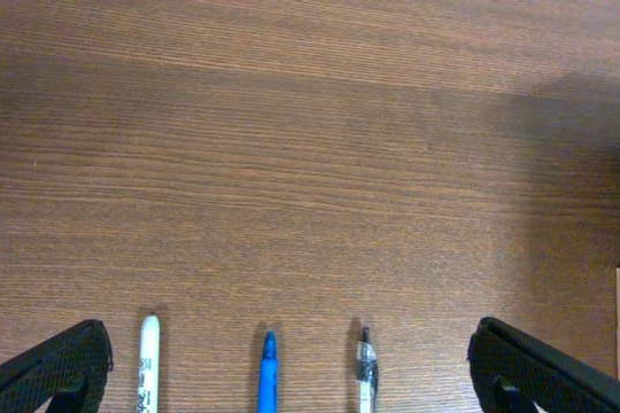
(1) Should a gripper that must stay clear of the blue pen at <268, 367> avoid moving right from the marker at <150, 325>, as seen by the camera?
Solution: Yes
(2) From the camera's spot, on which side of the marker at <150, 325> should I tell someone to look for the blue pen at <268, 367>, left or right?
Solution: Right
